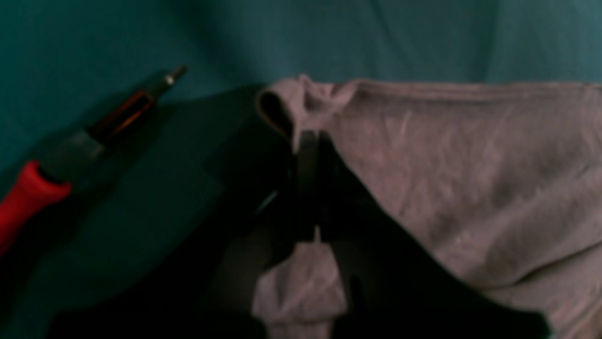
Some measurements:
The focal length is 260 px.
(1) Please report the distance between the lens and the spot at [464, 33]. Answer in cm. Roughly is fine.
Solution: 12 cm
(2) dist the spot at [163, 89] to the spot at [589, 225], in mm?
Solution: 274 mm
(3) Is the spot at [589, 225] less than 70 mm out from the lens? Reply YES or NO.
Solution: NO
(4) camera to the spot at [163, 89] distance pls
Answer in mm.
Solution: 101 mm
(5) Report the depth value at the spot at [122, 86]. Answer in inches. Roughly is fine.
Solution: 4 in
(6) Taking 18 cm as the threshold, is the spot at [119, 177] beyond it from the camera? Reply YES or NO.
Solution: NO
